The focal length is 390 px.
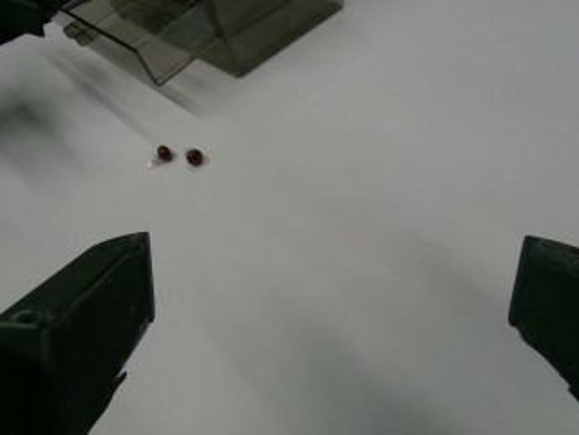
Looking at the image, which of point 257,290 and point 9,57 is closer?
point 257,290

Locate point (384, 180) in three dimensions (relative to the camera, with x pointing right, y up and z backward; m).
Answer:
(0.056, 0.022, -0.233)

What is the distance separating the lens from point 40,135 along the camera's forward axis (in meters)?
0.345

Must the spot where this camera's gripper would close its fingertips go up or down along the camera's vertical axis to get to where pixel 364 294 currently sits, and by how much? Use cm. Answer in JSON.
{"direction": "down", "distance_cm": 3.1}

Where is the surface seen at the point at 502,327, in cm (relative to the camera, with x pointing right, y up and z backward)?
(9.3, -4.8, -17.1)

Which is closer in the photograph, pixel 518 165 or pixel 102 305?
pixel 102 305

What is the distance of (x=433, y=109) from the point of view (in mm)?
260

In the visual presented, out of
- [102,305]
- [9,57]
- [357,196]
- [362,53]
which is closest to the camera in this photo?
[102,305]

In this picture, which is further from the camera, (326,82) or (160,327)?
(326,82)

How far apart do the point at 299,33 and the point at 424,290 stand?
26.5 cm

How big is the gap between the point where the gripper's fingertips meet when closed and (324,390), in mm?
91

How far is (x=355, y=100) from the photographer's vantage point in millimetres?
282

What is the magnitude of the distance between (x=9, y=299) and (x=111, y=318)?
0.222 meters

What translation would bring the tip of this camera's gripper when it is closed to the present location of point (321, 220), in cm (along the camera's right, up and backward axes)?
(0.9, 0.5, -11.3)

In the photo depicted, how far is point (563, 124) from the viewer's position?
23.0cm

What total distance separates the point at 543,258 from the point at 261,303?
145mm

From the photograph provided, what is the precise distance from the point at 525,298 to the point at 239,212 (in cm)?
17.9

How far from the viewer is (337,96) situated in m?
0.289

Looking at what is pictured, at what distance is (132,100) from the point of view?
34.6 cm

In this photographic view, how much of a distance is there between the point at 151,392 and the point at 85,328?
0.144 meters

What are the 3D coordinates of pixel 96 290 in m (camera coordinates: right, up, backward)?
(-0.032, -0.012, -0.066)

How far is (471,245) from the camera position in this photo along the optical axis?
197mm

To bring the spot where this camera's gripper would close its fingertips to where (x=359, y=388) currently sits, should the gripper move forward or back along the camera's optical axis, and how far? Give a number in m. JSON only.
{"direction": "forward", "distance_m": 0.057}

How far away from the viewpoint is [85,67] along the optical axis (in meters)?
0.403

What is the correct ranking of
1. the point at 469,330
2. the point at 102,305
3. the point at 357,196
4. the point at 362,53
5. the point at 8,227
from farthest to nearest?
the point at 362,53
the point at 8,227
the point at 357,196
the point at 469,330
the point at 102,305

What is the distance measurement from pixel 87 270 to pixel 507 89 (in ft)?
0.902

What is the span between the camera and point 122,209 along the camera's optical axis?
267mm
